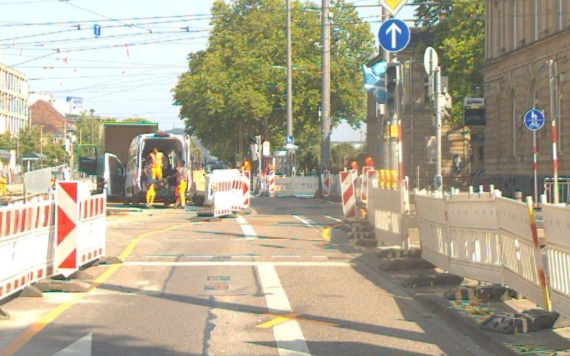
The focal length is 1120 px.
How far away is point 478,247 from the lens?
13.3 metres

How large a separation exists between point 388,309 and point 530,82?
35.5 m

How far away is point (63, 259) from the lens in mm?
13661

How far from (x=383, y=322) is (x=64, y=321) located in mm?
3027

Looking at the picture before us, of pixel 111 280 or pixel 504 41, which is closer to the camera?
pixel 111 280

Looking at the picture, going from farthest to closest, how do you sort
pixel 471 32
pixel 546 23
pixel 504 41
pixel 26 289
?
pixel 471 32, pixel 504 41, pixel 546 23, pixel 26 289

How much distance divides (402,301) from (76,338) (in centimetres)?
401

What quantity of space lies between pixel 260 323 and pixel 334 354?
190 cm

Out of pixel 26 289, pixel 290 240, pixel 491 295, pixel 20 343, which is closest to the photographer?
pixel 20 343

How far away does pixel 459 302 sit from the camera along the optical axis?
11.4 metres

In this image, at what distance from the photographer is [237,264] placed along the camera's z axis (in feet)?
55.1

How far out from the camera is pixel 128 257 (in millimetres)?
17926

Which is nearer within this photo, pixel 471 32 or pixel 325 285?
pixel 325 285

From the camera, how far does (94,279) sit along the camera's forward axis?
14356 millimetres

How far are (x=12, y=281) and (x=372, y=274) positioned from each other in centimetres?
514

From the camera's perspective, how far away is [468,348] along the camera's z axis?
9.30 meters

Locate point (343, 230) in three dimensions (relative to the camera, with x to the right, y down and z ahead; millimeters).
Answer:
(1245, 1081, 24120)

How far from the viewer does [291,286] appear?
45.3 feet

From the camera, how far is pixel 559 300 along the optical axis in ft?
32.6

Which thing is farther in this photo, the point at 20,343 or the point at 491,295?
the point at 491,295

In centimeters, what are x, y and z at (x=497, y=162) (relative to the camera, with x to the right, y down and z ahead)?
(1002, -71, 5307)

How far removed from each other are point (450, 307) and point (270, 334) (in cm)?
227

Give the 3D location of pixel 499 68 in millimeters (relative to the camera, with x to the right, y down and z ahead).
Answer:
(9586, -4682, 50223)
